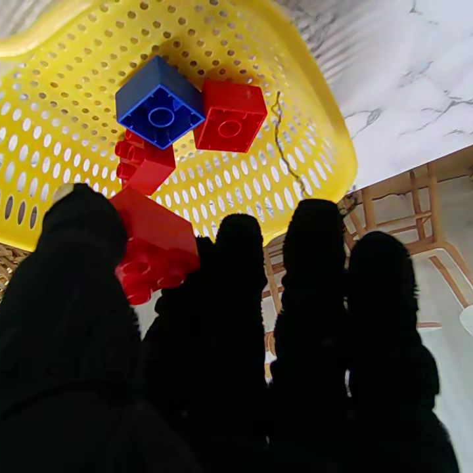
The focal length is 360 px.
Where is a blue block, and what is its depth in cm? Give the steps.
Pixel: (157, 99)
Endpoints: (135, 132), (186, 79)
Size in the image = sqrt((186 - 135)^2 + (132 - 79)^2) = 74 px
Actual size ≈ 3.5 cm
Distance = focal length * actual size / size in the image = 360 * 3.5 / 74 = 17.0 cm
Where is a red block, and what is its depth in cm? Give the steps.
Pixel: (233, 100)
Endpoints: (226, 150), (236, 83)
Size in the image = sqrt((236 - 226)^2 + (150 - 83)^2) = 68 px
Actual size ≈ 3.5 cm
Distance = focal length * actual size / size in the image = 360 * 3.5 / 68 = 18.5 cm
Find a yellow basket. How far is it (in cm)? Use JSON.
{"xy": [29, 142], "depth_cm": 18.2}
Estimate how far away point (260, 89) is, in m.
0.19
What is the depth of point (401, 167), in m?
0.31
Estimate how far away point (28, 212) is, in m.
0.19
